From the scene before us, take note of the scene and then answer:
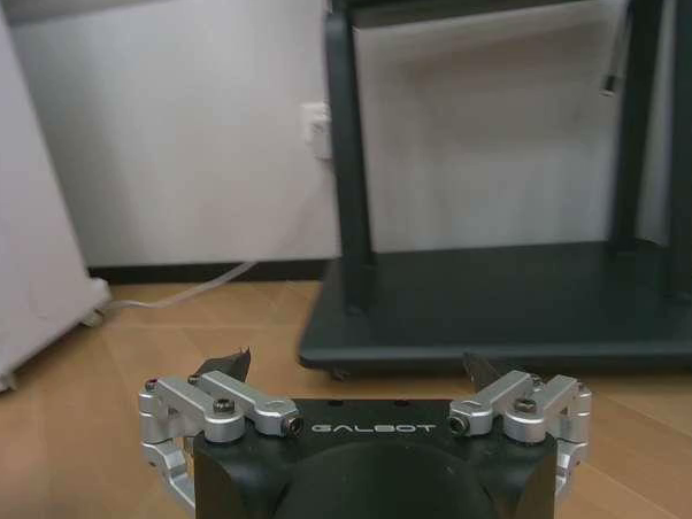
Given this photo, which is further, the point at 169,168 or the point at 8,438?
the point at 169,168

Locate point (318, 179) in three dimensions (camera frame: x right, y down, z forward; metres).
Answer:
(-0.064, -0.189, 1.063)

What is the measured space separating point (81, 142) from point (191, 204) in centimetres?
32.5

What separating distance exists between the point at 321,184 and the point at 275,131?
161 millimetres

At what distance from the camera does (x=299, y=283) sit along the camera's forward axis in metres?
1.152

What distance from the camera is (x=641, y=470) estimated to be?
1.778ft

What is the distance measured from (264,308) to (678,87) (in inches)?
33.58

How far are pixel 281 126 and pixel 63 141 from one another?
589mm

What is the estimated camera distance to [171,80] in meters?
1.033

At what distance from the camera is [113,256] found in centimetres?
123.9

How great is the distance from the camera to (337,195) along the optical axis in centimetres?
74.1

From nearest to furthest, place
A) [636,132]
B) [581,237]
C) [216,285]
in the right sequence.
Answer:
[636,132] < [581,237] < [216,285]

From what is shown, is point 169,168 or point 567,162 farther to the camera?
point 169,168

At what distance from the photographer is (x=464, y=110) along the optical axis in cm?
95.6

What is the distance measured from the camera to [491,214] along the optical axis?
1025 mm

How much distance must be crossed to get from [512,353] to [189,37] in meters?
0.931

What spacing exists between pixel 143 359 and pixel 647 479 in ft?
2.738

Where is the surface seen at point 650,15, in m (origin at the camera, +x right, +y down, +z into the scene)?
(0.503, -0.405, 0.748)

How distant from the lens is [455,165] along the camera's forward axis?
3.280 feet

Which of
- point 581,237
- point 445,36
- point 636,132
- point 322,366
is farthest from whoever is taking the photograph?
point 581,237

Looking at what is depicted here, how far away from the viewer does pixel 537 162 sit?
3.186 feet

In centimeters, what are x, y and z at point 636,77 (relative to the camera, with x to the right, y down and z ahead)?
(50.5, -31.7, 78.5)

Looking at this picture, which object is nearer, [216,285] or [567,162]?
[567,162]
